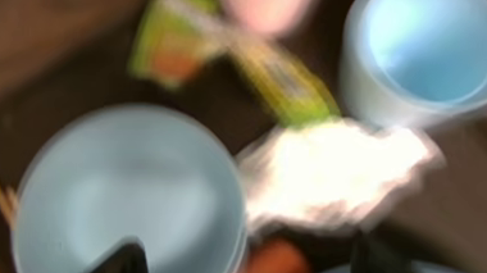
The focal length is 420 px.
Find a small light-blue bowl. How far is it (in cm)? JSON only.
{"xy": [132, 177], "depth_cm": 25.5}
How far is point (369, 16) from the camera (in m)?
0.211
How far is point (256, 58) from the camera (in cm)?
23.5
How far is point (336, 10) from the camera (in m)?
0.300
